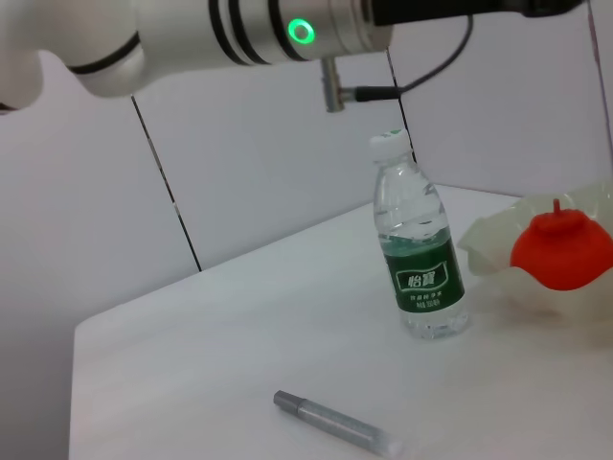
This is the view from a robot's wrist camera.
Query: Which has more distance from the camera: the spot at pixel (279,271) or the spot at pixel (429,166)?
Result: the spot at pixel (429,166)
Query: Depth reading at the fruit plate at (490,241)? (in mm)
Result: 553 mm
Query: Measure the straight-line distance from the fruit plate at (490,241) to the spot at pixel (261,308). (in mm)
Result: 278 mm
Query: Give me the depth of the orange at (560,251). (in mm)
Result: 473 mm
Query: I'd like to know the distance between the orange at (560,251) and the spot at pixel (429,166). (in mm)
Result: 526 mm
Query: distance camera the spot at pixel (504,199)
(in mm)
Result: 804 mm
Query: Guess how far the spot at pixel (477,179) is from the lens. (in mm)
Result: 874 mm
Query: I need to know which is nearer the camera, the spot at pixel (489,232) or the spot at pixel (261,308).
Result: the spot at pixel (489,232)
